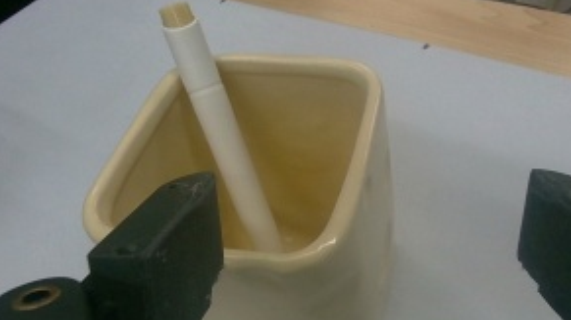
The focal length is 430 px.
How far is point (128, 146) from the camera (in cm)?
13.8
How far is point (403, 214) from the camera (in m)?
0.236
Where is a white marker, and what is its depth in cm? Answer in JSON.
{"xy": [181, 26], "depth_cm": 13.9}
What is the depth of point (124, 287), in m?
0.066
